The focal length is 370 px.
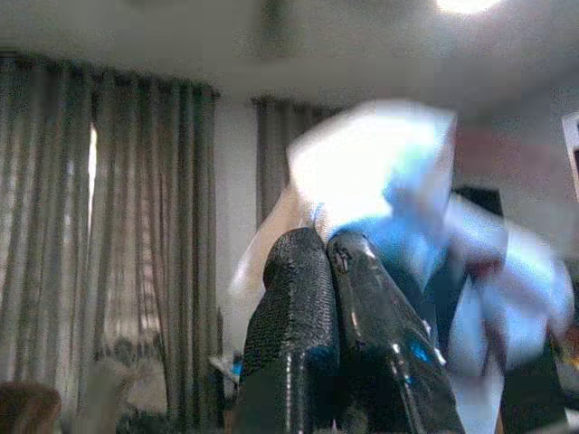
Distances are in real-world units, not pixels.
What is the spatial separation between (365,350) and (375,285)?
0.045ft

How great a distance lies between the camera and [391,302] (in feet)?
0.213

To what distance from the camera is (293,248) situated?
3.03 inches

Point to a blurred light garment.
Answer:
(380, 172)

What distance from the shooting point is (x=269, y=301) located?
0.066 metres

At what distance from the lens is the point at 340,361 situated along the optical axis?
0.060 meters

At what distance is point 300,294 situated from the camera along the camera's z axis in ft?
0.209

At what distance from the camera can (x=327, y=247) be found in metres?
0.084

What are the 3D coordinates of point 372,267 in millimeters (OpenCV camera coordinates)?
(16, 10, 73)

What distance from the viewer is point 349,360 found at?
6.0 centimetres

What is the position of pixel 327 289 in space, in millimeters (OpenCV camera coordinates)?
(7, 13, 67)

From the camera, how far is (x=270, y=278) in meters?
0.072
